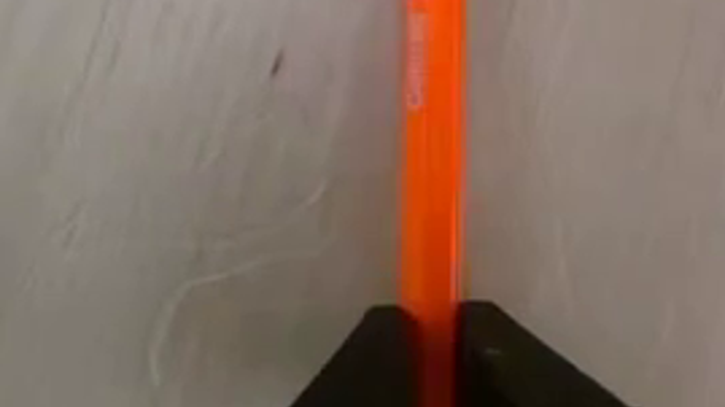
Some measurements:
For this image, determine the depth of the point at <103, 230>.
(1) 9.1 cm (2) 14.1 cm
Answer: (1)
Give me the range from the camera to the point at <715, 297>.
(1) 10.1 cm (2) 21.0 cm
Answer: (1)
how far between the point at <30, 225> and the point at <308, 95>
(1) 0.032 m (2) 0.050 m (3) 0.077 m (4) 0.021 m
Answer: (1)
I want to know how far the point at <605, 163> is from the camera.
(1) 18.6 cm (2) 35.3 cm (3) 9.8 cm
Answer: (3)
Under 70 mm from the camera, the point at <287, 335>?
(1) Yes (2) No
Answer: (2)
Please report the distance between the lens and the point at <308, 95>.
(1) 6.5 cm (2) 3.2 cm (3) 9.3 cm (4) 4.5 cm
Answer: (3)
